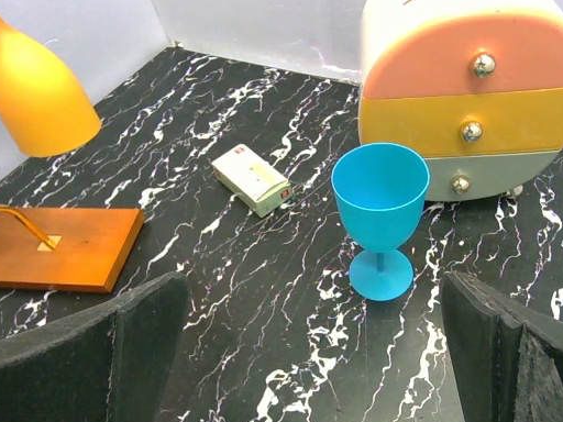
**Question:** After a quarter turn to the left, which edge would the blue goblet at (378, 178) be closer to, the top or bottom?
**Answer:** top

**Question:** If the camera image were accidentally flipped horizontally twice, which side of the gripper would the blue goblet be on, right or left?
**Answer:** right

